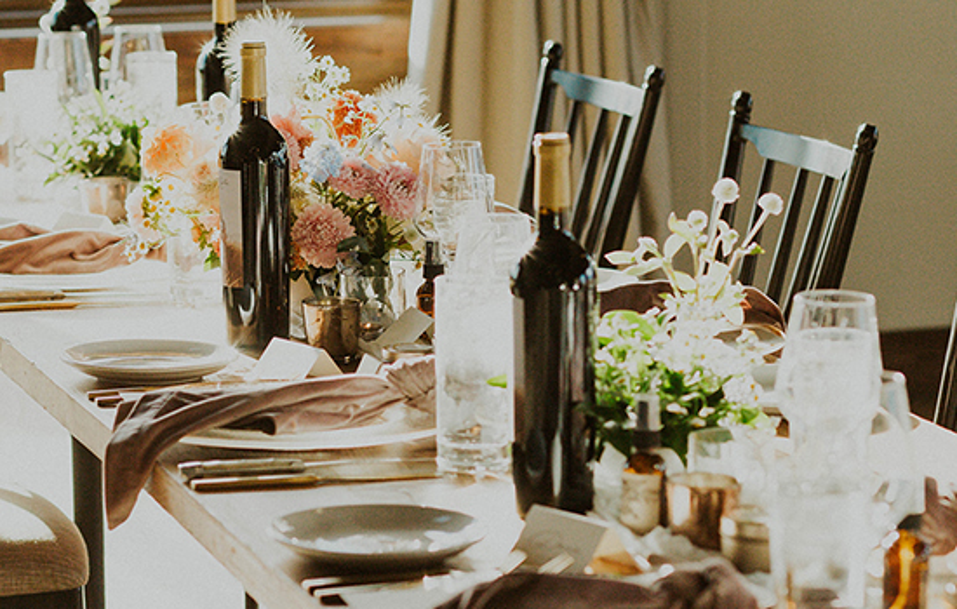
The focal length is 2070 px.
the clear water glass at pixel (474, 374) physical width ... 0.06 m
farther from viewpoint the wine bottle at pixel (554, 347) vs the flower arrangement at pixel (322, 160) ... the flower arrangement
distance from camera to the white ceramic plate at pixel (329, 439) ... 1.87 m
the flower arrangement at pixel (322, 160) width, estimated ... 0.34 m
